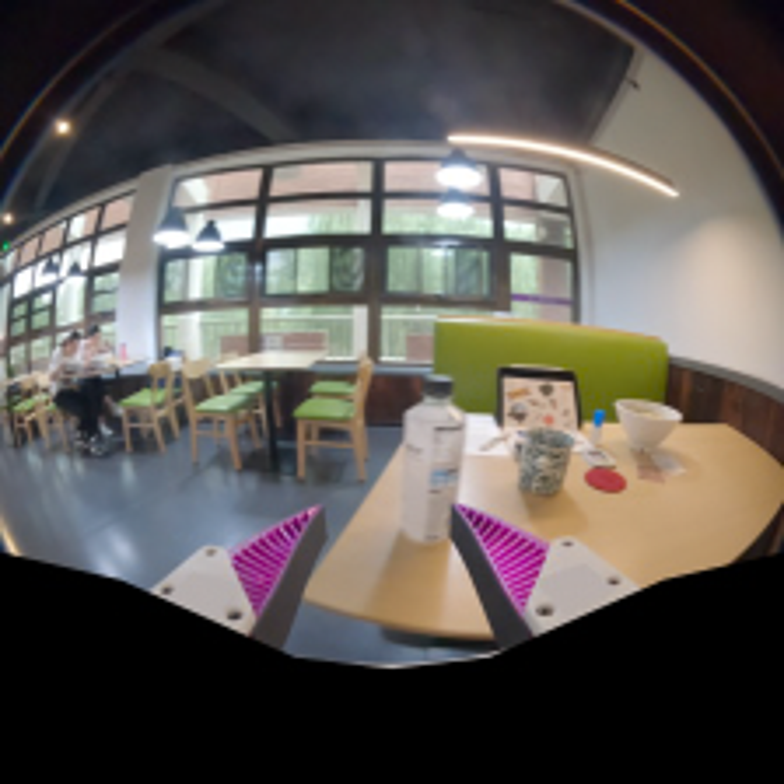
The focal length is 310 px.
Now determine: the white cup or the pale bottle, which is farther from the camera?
the white cup
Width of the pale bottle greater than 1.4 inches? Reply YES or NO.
YES
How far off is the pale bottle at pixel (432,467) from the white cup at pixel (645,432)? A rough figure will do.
22 inches
